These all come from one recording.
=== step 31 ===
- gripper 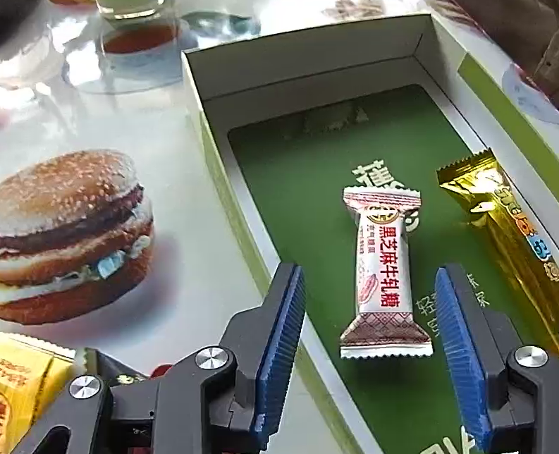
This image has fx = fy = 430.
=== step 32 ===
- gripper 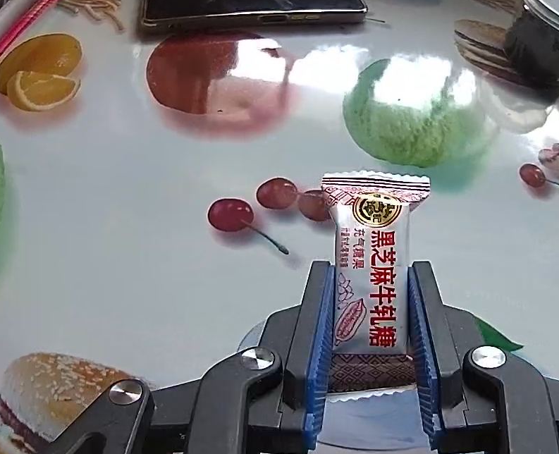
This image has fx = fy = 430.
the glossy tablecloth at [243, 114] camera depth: 23 cm
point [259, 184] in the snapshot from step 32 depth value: 21 cm
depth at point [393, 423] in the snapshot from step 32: 16 cm
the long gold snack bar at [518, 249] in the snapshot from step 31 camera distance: 17 cm
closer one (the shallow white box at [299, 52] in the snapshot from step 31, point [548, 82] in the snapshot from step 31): the shallow white box at [299, 52] in the snapshot from step 31
